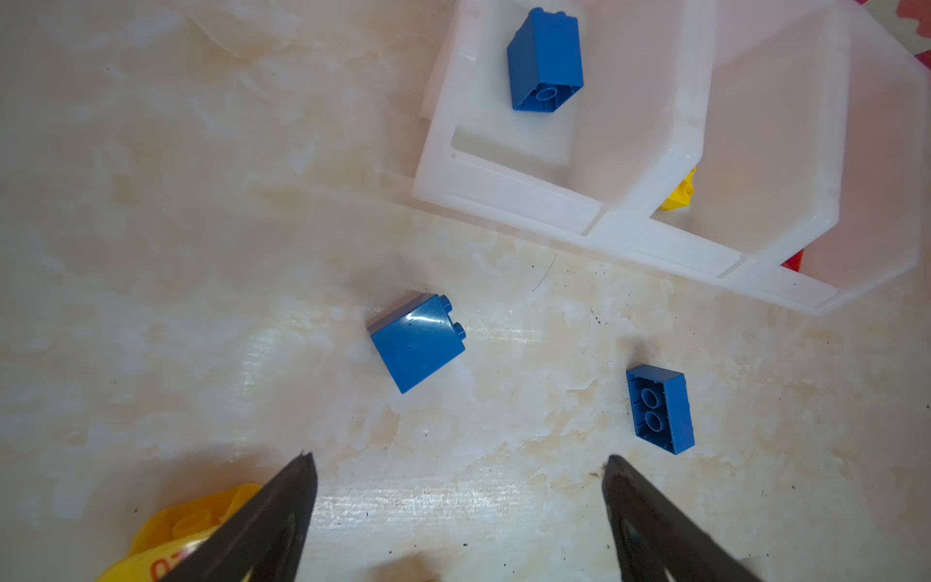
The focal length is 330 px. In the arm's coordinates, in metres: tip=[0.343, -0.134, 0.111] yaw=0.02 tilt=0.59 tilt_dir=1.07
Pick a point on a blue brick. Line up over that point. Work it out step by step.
Blue brick: pixel (544, 49)
Where the gripper would land: (401, 384)
Offset right in the image ≈ 0.077 m
Offset up in the image ≈ 0.181 m
Image right, in the arm's axes = (cos(yaw), sin(yaw)) = (cos(0.02), sin(0.02)) = (1.000, 0.020)
Image up, in the arm's axes = (-sin(yaw), cos(yaw)) = (-0.020, 1.000)
Move = offset right × image right + offset up × image up = 0.077 × (1.000, 0.020) + 0.181 × (-0.020, 1.000) = (0.073, 0.183) m
Target = tip + move = (0.343, -0.134) + (0.073, 0.183) = (0.416, 0.049) m
Distance to move = √(0.073² + 0.183²) = 0.197 m
Already lined up (within 0.02 m)? 0.197 ≥ 0.02, so no
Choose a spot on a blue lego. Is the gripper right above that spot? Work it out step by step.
Blue lego: pixel (654, 384)
Where the gripper would land: (401, 384)
Offset right in the image ≈ 0.175 m
Offset up in the image ≈ -0.010 m
Image right, in the arm's axes = (cos(yaw), sin(yaw)) = (cos(0.02), sin(0.02)) = (1.000, 0.020)
Image up, in the arm's axes = (-sin(yaw), cos(yaw)) = (-0.020, 1.000)
Move = offset right × image right + offset up × image up = 0.175 × (1.000, 0.020) + (-0.010) × (-0.020, 1.000) = (0.175, -0.007) m
Target = tip + move = (0.343, -0.134) + (0.175, -0.007) = (0.518, -0.141) m
Distance to move = √(0.175² + (-0.007)²) = 0.175 m
Lined up (within 0.02 m)? 0.175 ≥ 0.02, so no
